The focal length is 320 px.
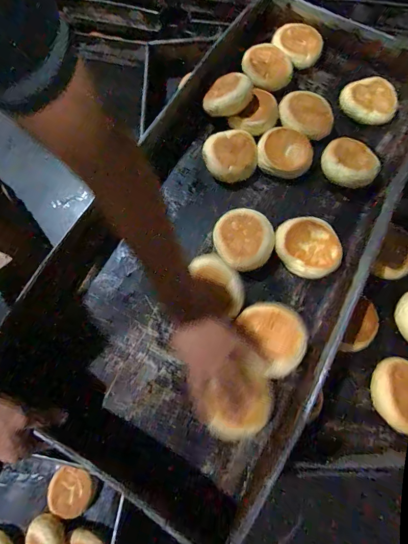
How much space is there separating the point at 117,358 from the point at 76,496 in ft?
1.429

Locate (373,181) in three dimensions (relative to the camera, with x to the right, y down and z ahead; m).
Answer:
(0.263, -0.143, 0.493)

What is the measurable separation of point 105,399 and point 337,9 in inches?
29.08

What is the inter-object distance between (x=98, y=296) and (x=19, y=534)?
1.884 feet

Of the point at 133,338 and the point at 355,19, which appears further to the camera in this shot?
the point at 355,19

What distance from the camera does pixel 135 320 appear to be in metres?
0.478

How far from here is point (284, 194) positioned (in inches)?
20.80

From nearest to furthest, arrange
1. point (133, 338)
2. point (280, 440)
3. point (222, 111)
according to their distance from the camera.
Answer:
1. point (280, 440)
2. point (133, 338)
3. point (222, 111)

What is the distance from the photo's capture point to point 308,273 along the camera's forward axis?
1.525 ft

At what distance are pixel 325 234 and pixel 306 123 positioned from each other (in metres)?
0.212

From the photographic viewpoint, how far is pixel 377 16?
512mm

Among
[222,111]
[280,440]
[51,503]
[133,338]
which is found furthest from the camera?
[51,503]

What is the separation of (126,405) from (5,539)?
0.521 meters

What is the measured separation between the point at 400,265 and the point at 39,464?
2.641 ft

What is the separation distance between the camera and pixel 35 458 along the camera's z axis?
0.729m

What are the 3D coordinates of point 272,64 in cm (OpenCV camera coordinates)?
(12.5, -38.0, 56.0)

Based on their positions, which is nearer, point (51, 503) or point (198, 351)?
point (198, 351)

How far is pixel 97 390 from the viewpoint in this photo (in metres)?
0.443

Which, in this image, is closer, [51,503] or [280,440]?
[280,440]

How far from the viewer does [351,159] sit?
0.505 meters

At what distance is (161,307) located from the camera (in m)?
0.483

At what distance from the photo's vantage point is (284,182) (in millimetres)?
526

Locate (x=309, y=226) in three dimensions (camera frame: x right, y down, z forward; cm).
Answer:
(15.6, -6.9, 47.3)
